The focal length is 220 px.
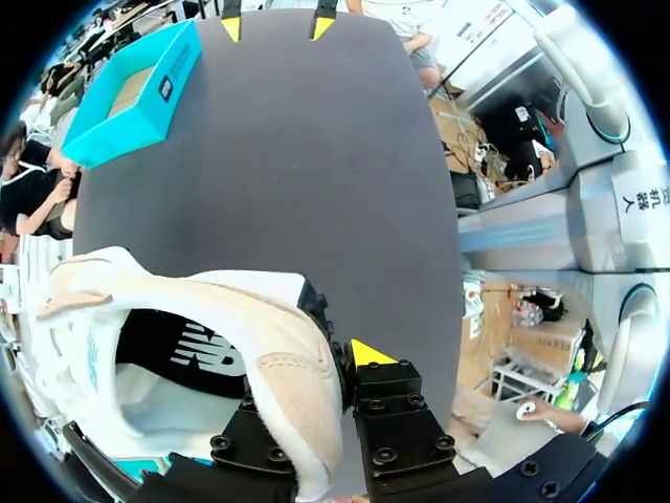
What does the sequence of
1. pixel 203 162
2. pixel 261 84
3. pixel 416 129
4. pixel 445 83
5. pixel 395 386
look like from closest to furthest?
pixel 395 386 < pixel 203 162 < pixel 261 84 < pixel 416 129 < pixel 445 83

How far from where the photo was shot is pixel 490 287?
1.389 meters

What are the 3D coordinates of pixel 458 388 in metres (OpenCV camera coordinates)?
(0.545, 0.575, 0.729)

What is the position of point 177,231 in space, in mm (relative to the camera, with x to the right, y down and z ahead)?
(-285, -47, 331)

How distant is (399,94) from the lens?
1.450 feet

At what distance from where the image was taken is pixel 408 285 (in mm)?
414

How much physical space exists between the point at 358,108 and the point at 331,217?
27.1 cm

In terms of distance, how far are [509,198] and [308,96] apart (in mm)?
720

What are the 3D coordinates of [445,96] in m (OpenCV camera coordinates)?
(1.019, -1.449, 1.430)

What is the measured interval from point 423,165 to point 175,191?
20.53 inches

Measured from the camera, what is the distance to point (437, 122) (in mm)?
1383

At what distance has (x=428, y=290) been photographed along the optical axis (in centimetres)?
42.3

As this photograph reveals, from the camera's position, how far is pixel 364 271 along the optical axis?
39.7 cm

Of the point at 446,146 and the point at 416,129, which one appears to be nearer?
the point at 416,129

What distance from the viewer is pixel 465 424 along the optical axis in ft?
1.881

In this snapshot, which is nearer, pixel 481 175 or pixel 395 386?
pixel 395 386

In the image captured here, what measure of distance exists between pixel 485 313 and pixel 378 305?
59.03 inches

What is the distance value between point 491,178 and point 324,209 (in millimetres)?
1845

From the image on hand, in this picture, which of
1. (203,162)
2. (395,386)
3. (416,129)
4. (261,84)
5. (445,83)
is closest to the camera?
(395,386)

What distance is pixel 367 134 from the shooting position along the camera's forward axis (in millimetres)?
415

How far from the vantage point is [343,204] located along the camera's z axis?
39.6 centimetres

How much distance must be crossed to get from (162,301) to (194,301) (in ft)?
0.056
